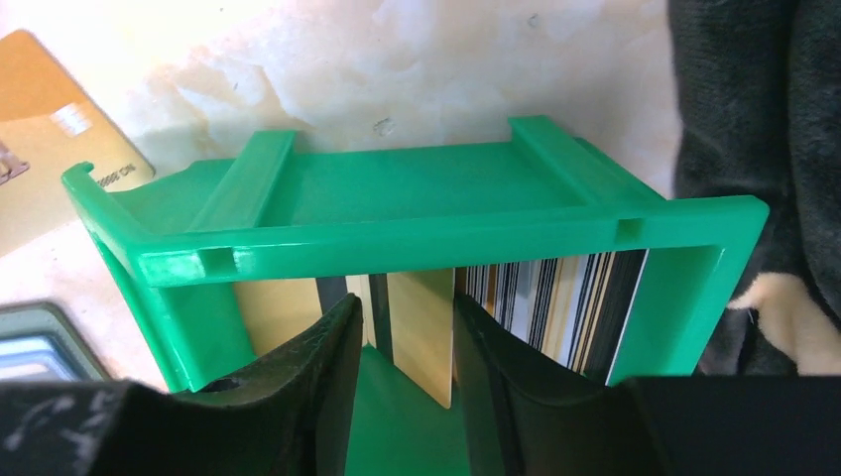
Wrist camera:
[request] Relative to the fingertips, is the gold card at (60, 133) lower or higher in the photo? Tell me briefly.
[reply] The gold card at (60, 133) is higher in the photo.
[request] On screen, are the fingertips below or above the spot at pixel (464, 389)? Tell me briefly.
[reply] The fingertips appear above the spot at pixel (464, 389) in the shot.
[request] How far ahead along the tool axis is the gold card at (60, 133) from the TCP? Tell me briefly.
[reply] Approximately 4.0 cm.
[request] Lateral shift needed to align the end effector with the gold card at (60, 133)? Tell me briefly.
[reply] From here, 11.8 cm to the left.
